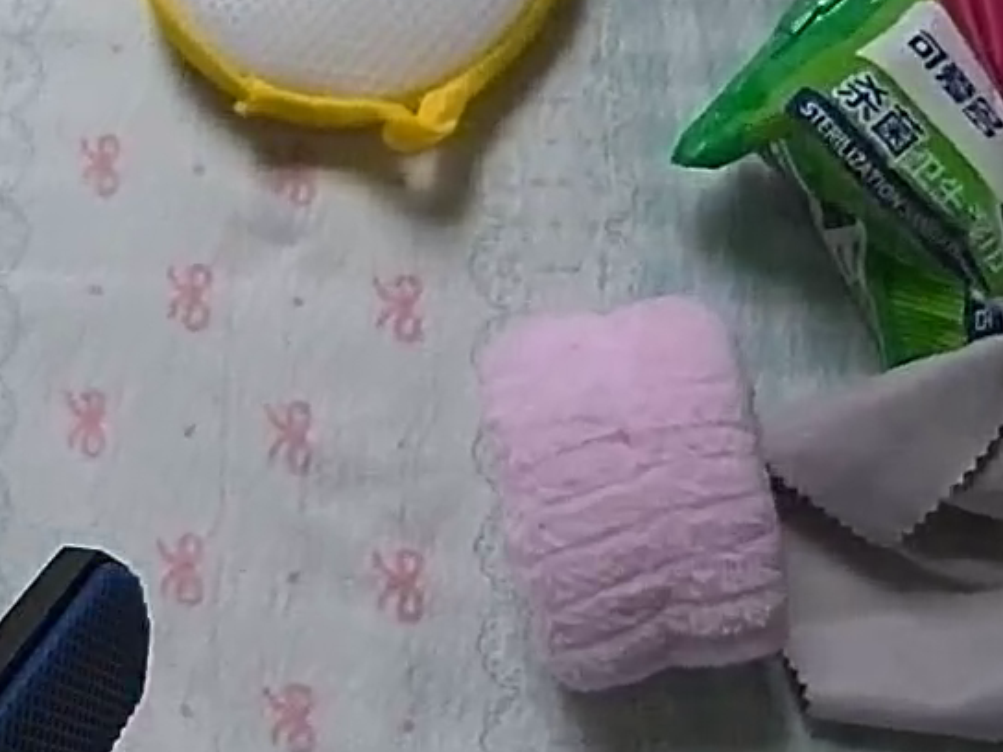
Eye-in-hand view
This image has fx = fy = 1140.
If the image is cropped to the columns between its right edge and the green packet seen at <867, 98>'s center, is the pink block seen at <642, 531>'s center inside the crop? no
If the image were rotated 180 degrees, which side would the grey cloth seen at <970, 498> be on, right or left? left
If this photo were rotated 180 degrees, would the grey cloth seen at <970, 498> end up right of centre? no
Sweeping the green packet seen at <867, 98> away from the pink block seen at <642, 531> means moving it which way in the image, left or right? right
